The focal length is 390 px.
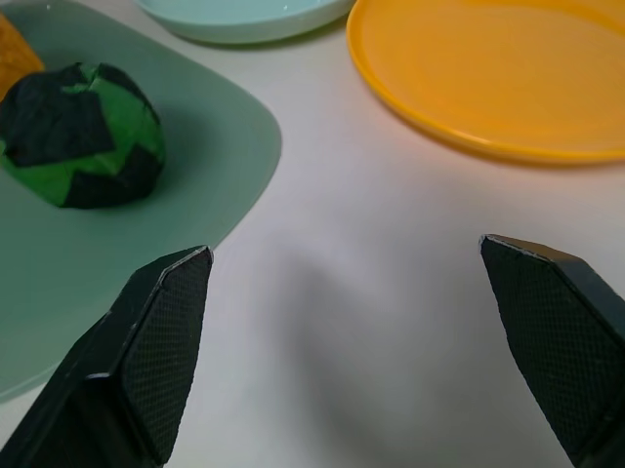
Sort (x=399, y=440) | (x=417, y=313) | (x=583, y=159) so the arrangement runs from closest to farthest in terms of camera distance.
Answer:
(x=399, y=440) < (x=417, y=313) < (x=583, y=159)

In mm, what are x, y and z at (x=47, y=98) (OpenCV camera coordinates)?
(-96, -50, 141)

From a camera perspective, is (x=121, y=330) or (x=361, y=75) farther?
(x=361, y=75)

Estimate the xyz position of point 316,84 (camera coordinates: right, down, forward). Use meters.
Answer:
(0.006, -0.089, 0.230)

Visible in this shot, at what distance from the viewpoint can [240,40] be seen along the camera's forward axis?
246 mm

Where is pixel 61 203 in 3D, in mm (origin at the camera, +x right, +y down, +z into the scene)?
(-104, -13, 161)

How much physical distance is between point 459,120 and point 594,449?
0.553ft

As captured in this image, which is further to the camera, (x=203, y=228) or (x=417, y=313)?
(x=203, y=228)

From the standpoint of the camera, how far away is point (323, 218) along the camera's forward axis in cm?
17.3

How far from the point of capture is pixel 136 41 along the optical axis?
0.275 meters

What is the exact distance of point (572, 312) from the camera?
6.6cm

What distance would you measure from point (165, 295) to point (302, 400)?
0.078 meters

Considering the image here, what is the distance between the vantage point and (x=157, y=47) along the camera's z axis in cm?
26.9

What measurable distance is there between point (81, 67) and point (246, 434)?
5.93 inches

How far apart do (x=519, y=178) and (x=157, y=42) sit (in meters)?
0.252

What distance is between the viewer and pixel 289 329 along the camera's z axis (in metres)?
0.144

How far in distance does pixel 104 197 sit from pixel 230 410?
0.102m

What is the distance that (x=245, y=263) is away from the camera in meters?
0.162

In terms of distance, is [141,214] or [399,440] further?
[141,214]

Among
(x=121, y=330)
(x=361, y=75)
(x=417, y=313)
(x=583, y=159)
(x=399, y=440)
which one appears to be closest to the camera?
(x=121, y=330)

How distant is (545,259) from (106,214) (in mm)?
177

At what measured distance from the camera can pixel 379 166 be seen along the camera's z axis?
18.9 cm

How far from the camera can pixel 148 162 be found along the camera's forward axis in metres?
0.164
